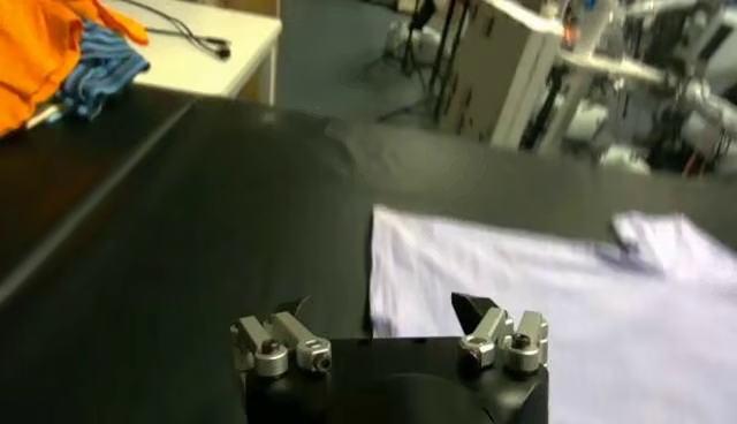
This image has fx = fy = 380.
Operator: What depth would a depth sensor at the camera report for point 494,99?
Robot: 142 centimetres.
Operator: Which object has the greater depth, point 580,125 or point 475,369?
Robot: Point 580,125.
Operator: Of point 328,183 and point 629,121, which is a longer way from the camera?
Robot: Point 629,121.
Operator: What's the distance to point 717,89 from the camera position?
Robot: 170 centimetres.
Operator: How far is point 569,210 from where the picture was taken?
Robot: 54 centimetres.
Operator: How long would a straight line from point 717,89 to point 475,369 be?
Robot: 227 centimetres.
